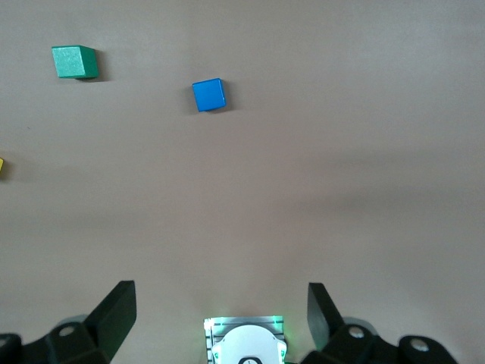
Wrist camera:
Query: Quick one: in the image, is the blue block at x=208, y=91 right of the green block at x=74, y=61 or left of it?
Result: right
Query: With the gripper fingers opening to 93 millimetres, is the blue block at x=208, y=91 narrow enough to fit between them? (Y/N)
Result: Y
